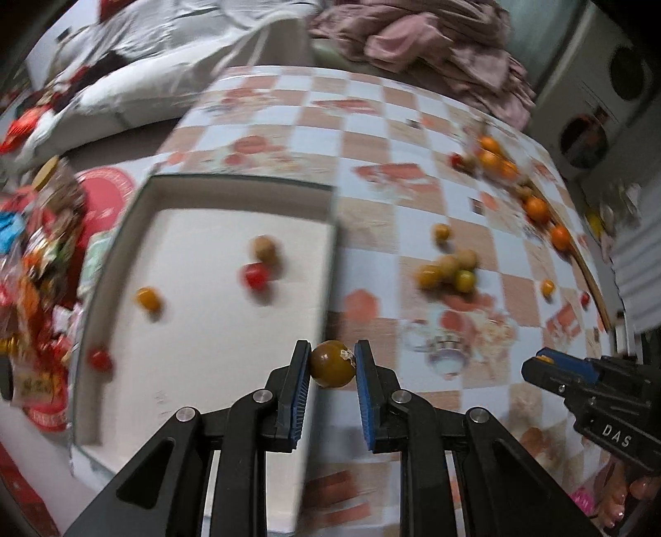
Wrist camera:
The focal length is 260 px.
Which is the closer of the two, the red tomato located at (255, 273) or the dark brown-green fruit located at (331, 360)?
The dark brown-green fruit.

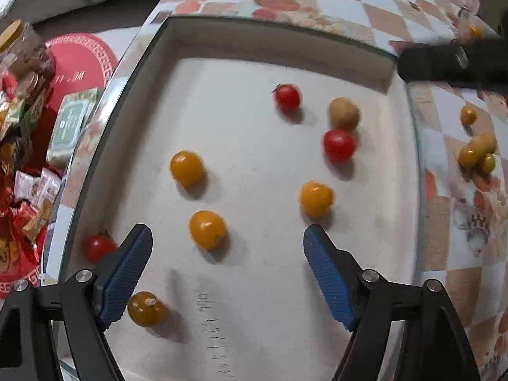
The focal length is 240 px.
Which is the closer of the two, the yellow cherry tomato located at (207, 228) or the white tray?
The yellow cherry tomato.

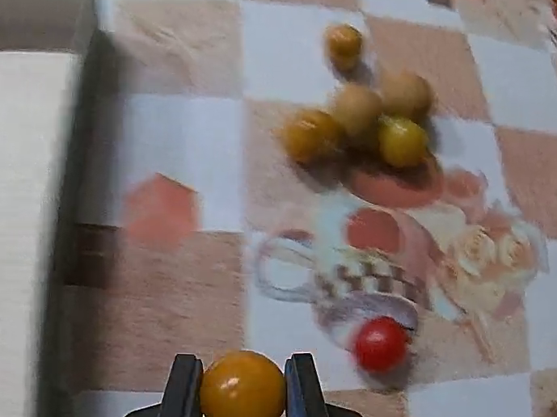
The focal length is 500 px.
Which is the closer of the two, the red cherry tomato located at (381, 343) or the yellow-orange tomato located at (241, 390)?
The yellow-orange tomato.

